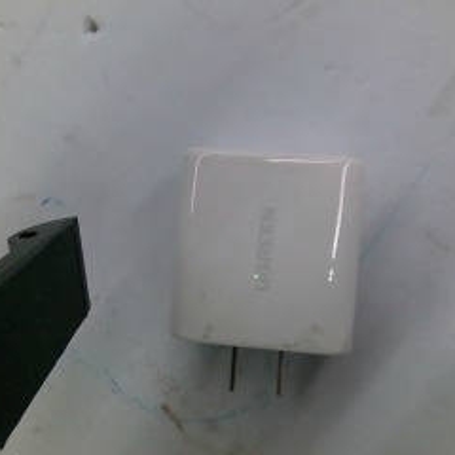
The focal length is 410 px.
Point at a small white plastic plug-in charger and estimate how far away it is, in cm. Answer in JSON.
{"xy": [270, 205], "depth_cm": 9.5}
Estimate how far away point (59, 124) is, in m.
0.13
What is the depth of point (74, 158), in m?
0.13
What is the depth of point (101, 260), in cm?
12.4
